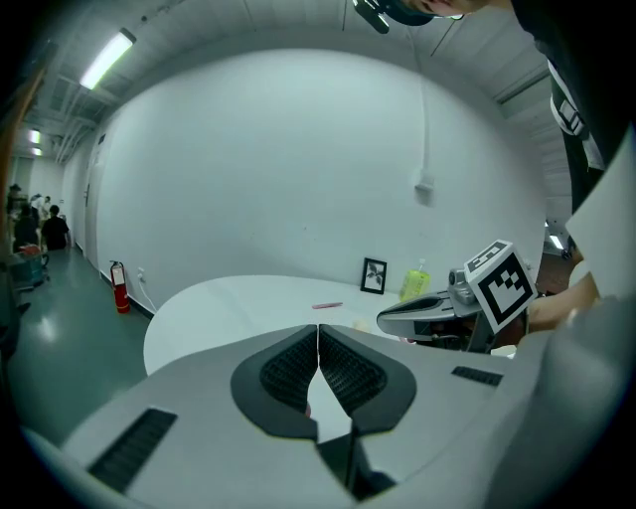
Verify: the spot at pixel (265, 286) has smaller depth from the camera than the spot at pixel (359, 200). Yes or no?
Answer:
yes
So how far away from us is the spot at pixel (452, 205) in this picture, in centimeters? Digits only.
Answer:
65.8
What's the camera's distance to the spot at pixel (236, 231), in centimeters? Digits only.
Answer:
70.7
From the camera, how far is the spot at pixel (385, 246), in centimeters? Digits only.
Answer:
69.6
